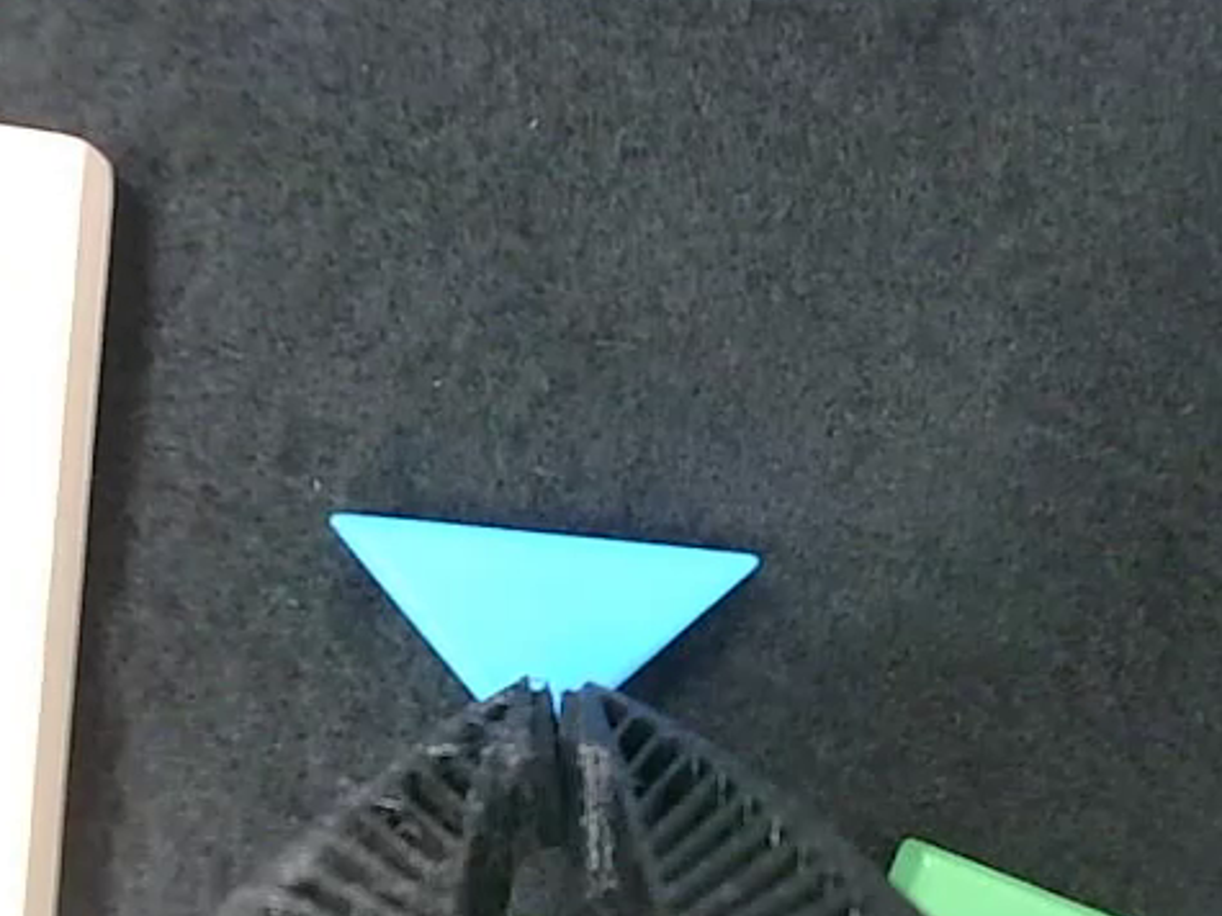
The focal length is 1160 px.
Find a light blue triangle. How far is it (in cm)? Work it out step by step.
Location: (562, 611)
Opposite edges: (530, 675), (544, 535)
Span in the image = √((544 − 530)² + (675 − 535)²) = 141 px
Physical span ≈ 1.6 cm
Depth = focal length × physical span / span in the image = 1160 × 1.6 / 141 = 13.2 cm
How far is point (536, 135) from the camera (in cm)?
13.9
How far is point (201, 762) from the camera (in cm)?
13.6
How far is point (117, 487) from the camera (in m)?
0.134
